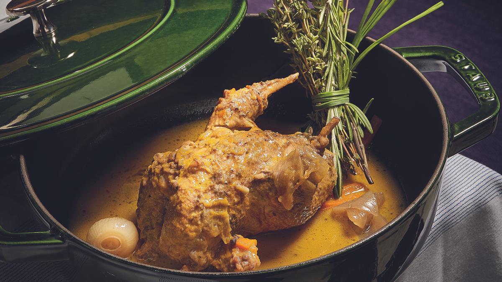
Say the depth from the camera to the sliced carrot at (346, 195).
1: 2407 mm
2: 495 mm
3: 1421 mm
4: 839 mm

2

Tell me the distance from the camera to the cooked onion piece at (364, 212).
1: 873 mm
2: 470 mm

2

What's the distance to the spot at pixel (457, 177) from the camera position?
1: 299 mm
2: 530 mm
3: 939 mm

2

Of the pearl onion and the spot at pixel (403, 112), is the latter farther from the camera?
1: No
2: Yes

2

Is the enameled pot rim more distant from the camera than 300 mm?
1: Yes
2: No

1

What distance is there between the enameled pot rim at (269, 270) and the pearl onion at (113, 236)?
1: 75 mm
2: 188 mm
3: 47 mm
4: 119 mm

4

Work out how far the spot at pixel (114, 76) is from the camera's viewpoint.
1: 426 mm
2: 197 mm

1

